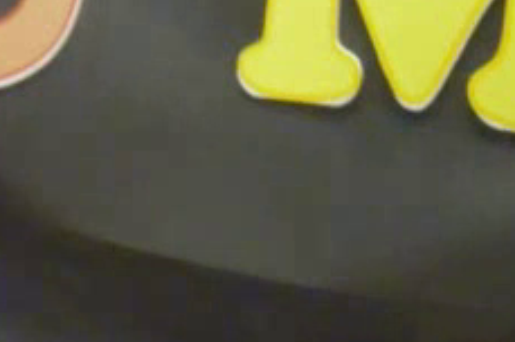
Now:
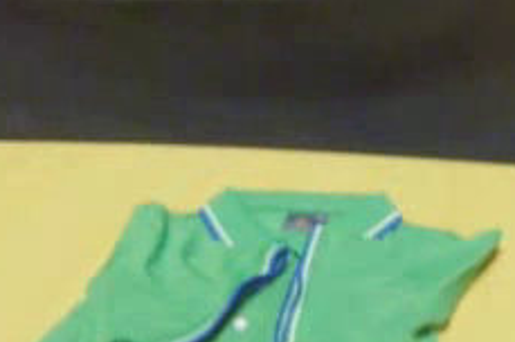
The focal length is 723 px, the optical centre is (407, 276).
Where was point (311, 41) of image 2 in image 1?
[335, 334]
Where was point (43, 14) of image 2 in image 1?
[31, 238]
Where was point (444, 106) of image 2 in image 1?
out of view
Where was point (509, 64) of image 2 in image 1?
out of view
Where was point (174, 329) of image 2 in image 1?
out of view
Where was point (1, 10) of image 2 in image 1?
out of view
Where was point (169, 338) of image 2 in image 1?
out of view
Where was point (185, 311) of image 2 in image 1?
out of view
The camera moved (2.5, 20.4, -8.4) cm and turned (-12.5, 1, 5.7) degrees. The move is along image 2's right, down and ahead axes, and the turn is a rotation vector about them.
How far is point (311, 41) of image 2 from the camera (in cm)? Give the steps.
Same point in image 1: (335, 334)
Lens distortion: too large to triangulate
Estimated depth: about 70.9 cm
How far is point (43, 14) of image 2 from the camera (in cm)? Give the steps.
Same point in image 1: (31, 238)
Lens distortion: too large to triangulate
Estimated depth: about 72.5 cm
